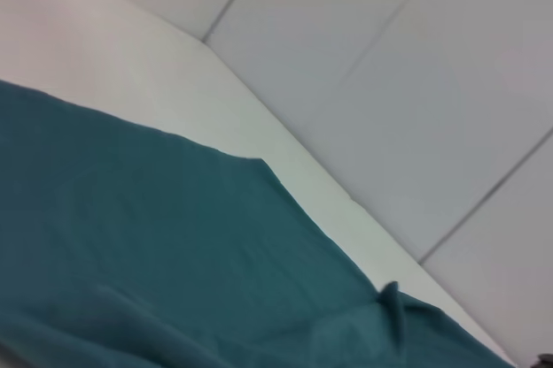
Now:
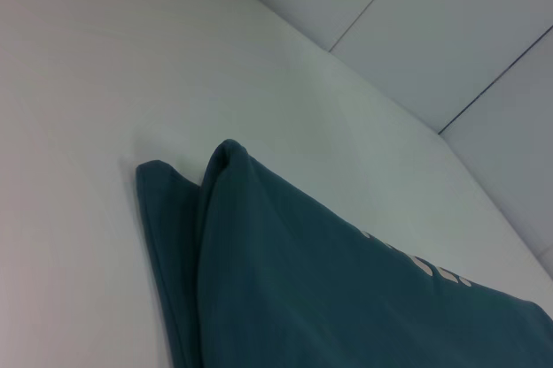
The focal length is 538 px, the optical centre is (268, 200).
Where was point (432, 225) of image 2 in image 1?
[185, 111]
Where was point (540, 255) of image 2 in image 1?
[297, 134]
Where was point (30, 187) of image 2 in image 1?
out of view
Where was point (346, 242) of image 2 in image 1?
[81, 121]
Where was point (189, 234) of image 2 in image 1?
out of view
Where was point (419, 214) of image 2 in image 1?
[171, 103]
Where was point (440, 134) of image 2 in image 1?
[204, 42]
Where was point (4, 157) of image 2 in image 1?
out of view
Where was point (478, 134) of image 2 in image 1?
[235, 37]
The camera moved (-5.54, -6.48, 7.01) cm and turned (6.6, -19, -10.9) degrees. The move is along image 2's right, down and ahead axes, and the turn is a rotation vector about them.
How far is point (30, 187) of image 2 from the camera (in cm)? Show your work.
In image 1: out of view, so can't triangulate
Estimated depth ≈ 26.3 cm
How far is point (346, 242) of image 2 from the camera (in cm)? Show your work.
In image 1: (81, 121)
Lens distortion: small
Without the rotation = (81, 121) rotated by (-6.6, 19, 10.9) degrees = (278, 171)
Disparity in y = 171 - 242 = -71 px
Pixels from centre = 171 - 200 = -29 px
Depth = (focal length × move down - pixels from centre × move ahead) / disparity = (538 × (-6.48) - (-29) × 7.01) / (-71) = (-3486.24 - (-203.29)) / (-71) = -3282.95 / (-71) = 46.2 cm
